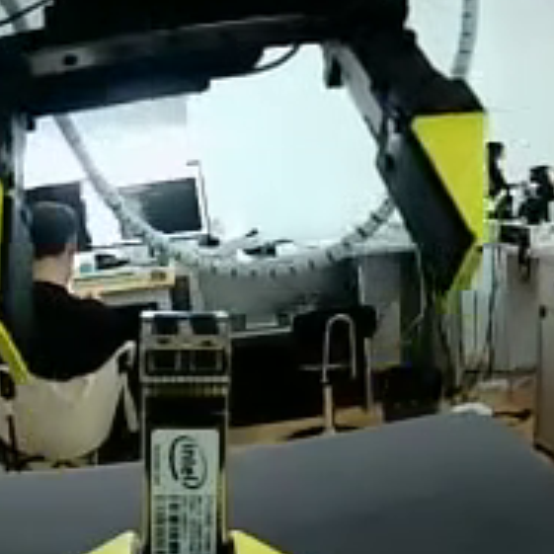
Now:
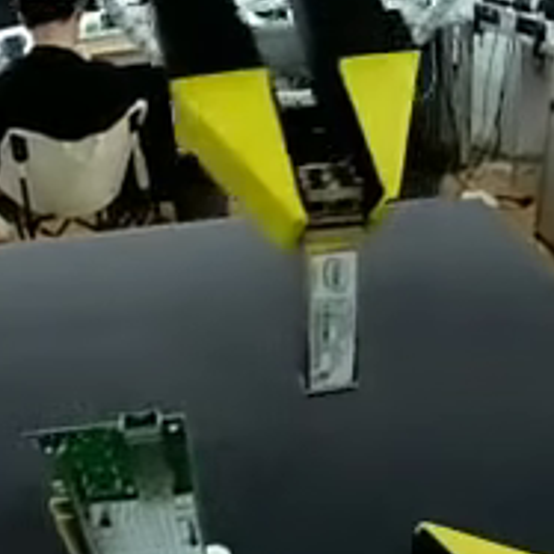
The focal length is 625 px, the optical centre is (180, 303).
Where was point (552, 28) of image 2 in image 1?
[535, 231]
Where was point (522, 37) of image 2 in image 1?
[507, 246]
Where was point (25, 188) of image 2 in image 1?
[12, 425]
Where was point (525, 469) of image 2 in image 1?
out of view
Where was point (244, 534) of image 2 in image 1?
out of view
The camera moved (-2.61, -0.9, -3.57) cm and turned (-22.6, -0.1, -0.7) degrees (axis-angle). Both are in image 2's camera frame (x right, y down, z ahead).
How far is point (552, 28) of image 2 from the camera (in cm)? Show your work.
Same point in image 1: (535, 231)
Lens distortion: too large to triangulate
Depth: about 170.6 cm
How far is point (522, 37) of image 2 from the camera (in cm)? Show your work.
Same point in image 1: (507, 246)
Lens distortion: too large to triangulate
Depth: about 183.2 cm
